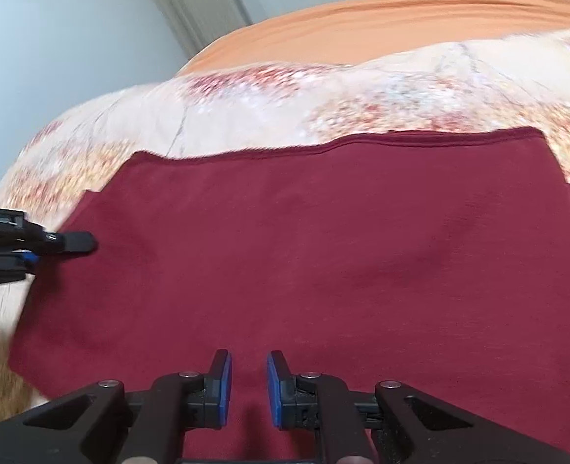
From the viewpoint of this shot, is point (192, 46) under 1000mm away? Return a boolean. False
What depth does the camera see point (13, 48) at? Tell me briefly. The camera is separated from point (13, 48) by 1182mm.
Tell me how far it is between point (192, 46) and point (446, 80). Tell me briefly. Point (446, 80) lies at a distance from point (192, 46) of about 2373mm.
Point (105, 96) — depth? Tell me briefly. The camera sees point (105, 96) at a depth of 602mm.
Which one is more distant from the lens: point (107, 73) or point (318, 170)? Answer in a sentence. Of point (107, 73) and point (318, 170), the one with the larger depth is point (107, 73).
Tell me the distance from the viewpoint to point (446, 80). Tell me briefly. Along the camera's viewing axis, point (446, 80) is 328mm out.
